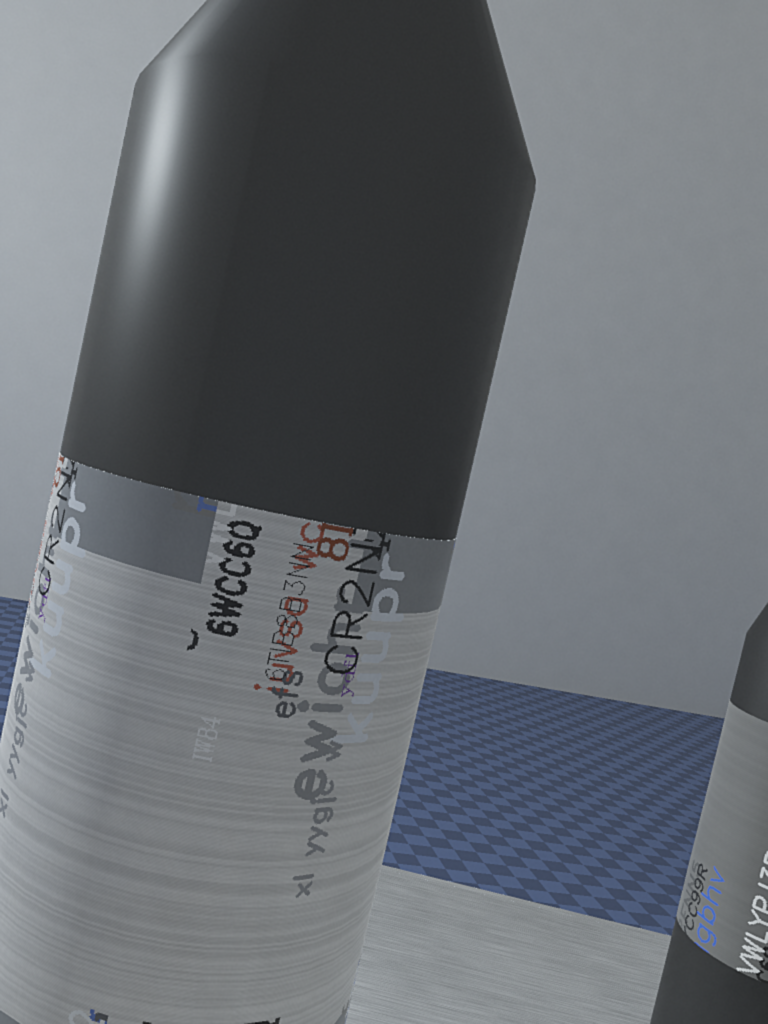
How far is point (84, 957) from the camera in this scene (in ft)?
0.590

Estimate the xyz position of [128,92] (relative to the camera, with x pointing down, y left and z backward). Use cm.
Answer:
(-105.9, 64.5, -246.2)

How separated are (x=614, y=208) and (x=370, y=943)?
273.8 centimetres

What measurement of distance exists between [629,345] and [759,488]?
24.50 inches

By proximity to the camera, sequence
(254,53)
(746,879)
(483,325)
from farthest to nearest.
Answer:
(746,879)
(483,325)
(254,53)

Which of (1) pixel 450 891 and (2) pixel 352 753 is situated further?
(1) pixel 450 891

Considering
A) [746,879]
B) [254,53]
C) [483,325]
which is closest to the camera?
[254,53]

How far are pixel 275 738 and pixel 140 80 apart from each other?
0.428 feet

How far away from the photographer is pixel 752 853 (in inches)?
11.72

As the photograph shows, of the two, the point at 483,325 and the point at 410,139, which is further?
the point at 483,325

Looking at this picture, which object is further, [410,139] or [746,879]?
[746,879]

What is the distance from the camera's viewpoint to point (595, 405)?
2848 millimetres

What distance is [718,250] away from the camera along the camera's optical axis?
2.885m

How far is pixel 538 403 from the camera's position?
2806mm

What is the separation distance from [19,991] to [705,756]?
8.320ft

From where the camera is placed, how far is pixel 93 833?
0.179m

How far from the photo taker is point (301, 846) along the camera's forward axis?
0.186 metres

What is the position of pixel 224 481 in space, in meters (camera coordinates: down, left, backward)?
(-0.005, 0.028, -0.174)

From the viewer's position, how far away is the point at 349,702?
0.612 ft

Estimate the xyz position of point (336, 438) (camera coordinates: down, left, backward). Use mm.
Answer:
(-13, 9, -176)

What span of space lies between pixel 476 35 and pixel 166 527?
112 millimetres

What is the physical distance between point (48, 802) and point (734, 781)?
0.215 meters

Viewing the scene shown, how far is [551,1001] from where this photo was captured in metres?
0.333
